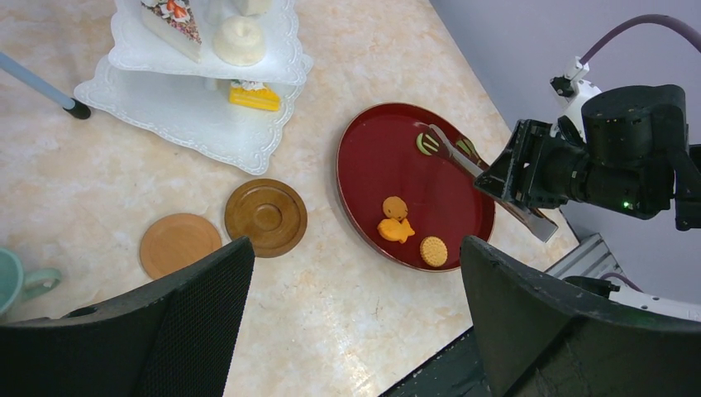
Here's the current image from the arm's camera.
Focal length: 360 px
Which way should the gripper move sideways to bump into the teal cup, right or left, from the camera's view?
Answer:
left
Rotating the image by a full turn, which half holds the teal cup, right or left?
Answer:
left
